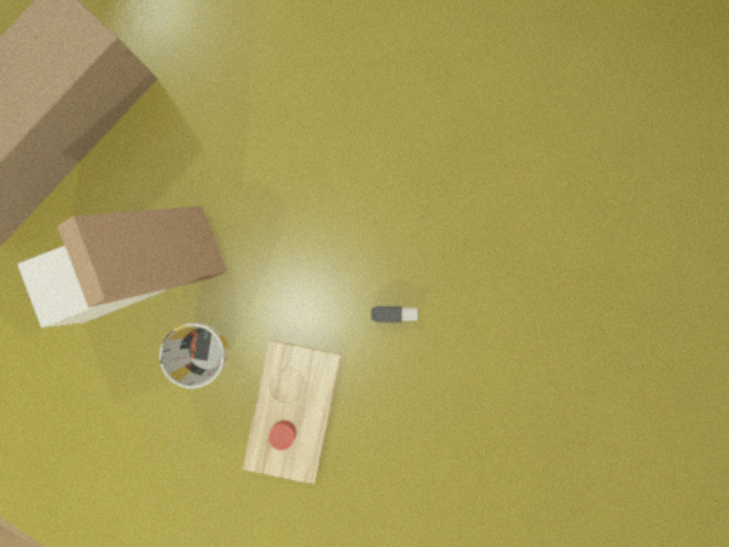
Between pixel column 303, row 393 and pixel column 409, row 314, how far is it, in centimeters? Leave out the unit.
12.8
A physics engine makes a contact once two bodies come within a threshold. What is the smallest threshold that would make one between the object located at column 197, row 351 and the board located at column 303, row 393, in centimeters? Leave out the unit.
3.5
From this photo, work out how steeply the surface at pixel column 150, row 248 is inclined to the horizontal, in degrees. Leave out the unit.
61
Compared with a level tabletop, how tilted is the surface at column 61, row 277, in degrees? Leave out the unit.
0
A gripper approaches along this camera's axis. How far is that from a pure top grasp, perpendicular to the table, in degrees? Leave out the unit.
2
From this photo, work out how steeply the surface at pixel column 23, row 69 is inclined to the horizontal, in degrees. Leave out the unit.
0
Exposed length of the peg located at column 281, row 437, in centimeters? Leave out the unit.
2.0
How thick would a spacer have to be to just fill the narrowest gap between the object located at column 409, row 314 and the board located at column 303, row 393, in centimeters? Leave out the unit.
4.5
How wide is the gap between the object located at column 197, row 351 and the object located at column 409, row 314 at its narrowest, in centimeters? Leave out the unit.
13.8
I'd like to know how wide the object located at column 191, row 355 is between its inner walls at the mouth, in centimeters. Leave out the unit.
5.4
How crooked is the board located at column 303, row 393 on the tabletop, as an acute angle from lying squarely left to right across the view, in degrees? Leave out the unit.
78
